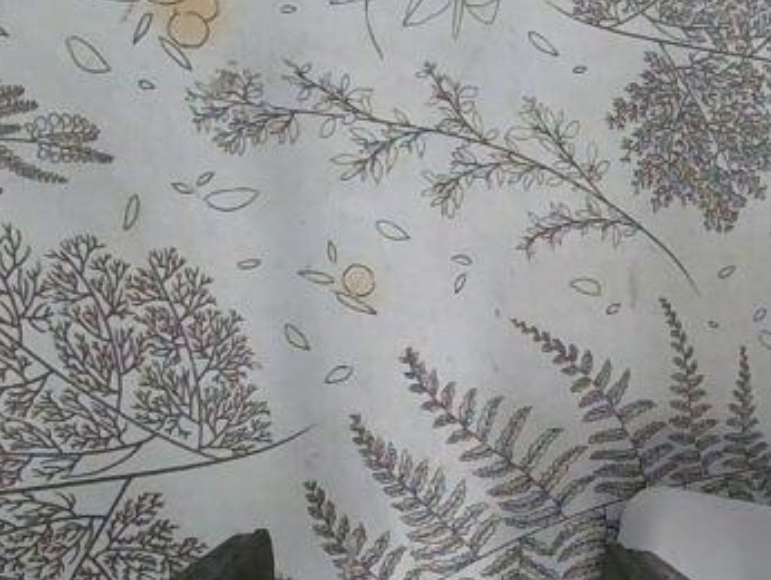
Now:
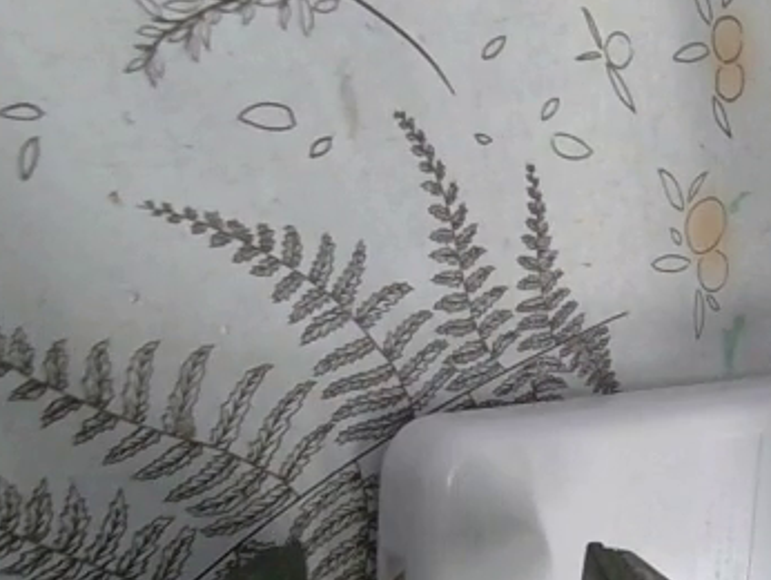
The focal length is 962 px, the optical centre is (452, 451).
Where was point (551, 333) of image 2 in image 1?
[746, 460]
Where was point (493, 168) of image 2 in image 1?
[718, 343]
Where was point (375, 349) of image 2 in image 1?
[627, 437]
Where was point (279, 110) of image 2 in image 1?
[593, 284]
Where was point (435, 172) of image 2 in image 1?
[680, 338]
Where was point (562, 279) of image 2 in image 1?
[757, 426]
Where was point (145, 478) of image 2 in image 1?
[479, 476]
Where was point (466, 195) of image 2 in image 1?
[698, 356]
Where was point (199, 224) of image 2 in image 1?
[538, 337]
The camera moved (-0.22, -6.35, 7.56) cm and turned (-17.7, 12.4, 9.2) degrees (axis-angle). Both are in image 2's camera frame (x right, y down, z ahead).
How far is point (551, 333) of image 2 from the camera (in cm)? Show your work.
In image 1: (746, 460)
Lens distortion: small
Corrected for the turn = (746, 460) rotated by (17.7, -12.4, -9.2) degrees = (511, 128)
Disparity in y = 128 - 333 = -205 px
Pixels from centre = 128 - 451 = -323 px
Depth = (focal length * move down - pixels from centre * move ahead) / disparity = (962 * (-6.35) - (-323) * 7.56) / (-205) = (-6108.7 - (-2441.88)) / (-205) = -3666.82 / (-205) = 17.9 cm
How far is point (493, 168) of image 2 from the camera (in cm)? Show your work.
In image 1: (718, 343)
Lens distortion: small
Corrected for the turn = (718, 343) rotated by (17.7, -12.4, -9.2) degrees = (470, 2)
Disparity in y = 2 - 168 = -166 px
Pixels from centre = 2 - 451 = -449 px
Depth = (focal length * move down - pixels from centre * move ahead) / disparity = (962 * (-6.35) - (-449) * 7.56) / (-166) = (-6108.7 - (-3394.44)) / (-166) = -2714.26 / (-166) = 16.4 cm
